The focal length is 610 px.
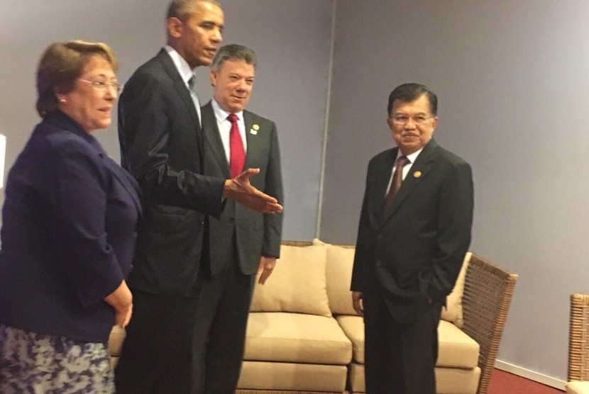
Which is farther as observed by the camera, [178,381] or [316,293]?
[316,293]

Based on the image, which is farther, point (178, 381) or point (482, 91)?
point (482, 91)

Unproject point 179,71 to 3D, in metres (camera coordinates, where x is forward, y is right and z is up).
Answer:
(1.90, -0.36, 0.39)

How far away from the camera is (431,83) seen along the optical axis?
3896mm

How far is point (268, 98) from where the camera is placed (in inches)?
162

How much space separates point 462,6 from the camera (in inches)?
148

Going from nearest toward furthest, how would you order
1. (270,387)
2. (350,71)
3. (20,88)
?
(270,387) < (20,88) < (350,71)

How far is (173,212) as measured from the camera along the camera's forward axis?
6.17ft

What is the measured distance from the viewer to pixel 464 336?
9.80ft

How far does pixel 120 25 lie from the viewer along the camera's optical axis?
368cm

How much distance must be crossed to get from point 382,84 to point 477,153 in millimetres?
791

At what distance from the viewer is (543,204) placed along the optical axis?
3.54 meters

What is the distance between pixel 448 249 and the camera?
6.96 feet

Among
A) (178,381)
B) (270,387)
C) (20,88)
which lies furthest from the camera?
(20,88)

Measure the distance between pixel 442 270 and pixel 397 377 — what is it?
16.6 inches

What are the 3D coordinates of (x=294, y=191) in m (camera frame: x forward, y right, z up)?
(4.26, 0.00, 0.04)

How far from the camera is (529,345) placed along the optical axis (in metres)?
3.61

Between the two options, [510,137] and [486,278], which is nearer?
[486,278]

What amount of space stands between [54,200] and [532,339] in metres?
3.04

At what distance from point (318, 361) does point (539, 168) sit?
1759 mm

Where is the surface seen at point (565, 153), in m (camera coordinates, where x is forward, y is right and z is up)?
(3.47, 1.54, 0.25)

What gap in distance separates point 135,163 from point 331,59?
2693mm

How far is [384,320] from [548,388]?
5.90ft
